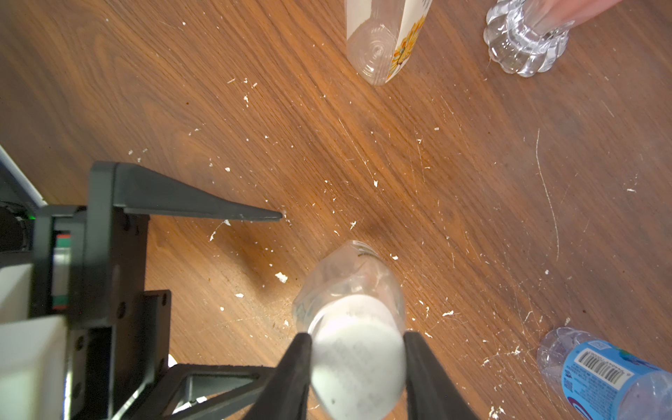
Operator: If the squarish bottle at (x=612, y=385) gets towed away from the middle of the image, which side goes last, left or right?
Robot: left
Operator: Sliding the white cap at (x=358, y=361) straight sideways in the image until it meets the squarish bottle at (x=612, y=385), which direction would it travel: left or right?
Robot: right
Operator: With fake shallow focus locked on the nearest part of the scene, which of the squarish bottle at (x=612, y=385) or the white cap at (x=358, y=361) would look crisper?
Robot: the white cap
